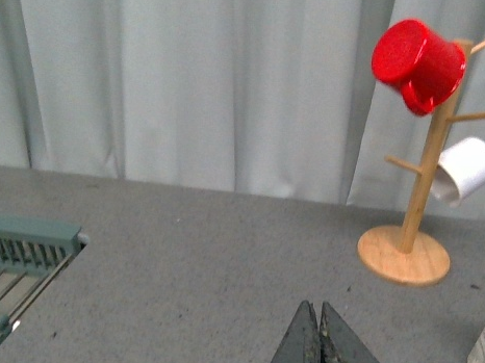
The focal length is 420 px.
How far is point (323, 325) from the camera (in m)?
0.087
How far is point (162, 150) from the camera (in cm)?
71.3
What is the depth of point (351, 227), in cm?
66.4
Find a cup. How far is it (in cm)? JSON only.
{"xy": [466, 164], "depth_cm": 50.7}
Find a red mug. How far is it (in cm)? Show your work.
Pixel: (413, 60)
Endpoints: (386, 31), (451, 93)
Size in the image = √((451 − 386)² + (93 − 31)²) = 90 px
Actual size ≈ 9.1 cm
Distance = focal length × actual size / size in the image = 420 × 9.1 / 90 = 42.5 cm
